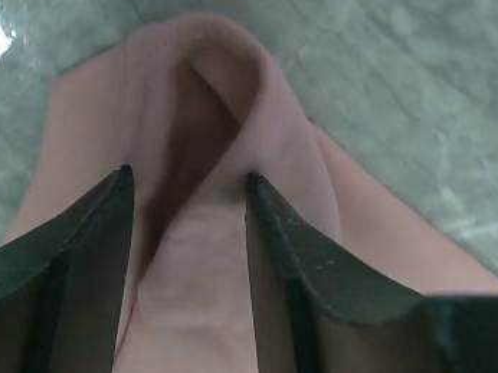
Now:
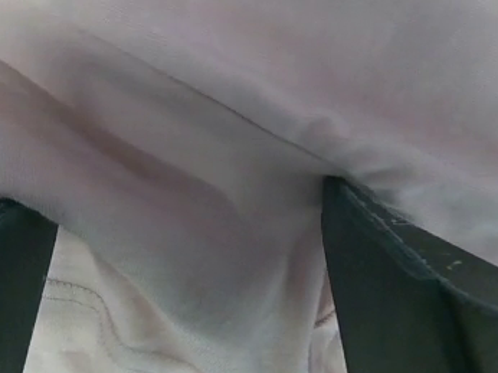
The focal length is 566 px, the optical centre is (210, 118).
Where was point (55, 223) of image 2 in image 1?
on the gripper
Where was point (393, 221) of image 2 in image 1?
on the gripper
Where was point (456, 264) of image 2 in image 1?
on the gripper
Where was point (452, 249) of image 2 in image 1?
on the gripper
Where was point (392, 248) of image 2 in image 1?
on the gripper
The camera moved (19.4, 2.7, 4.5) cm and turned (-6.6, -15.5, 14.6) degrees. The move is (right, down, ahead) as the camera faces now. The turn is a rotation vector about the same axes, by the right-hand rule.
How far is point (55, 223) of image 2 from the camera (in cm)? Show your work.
In image 1: it moves with the camera, so can't triangulate
Depth by eye ≈ 14.2 cm
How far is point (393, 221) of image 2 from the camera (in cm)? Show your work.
In image 1: it moves with the camera, so can't triangulate
Depth by eye ≈ 11.0 cm
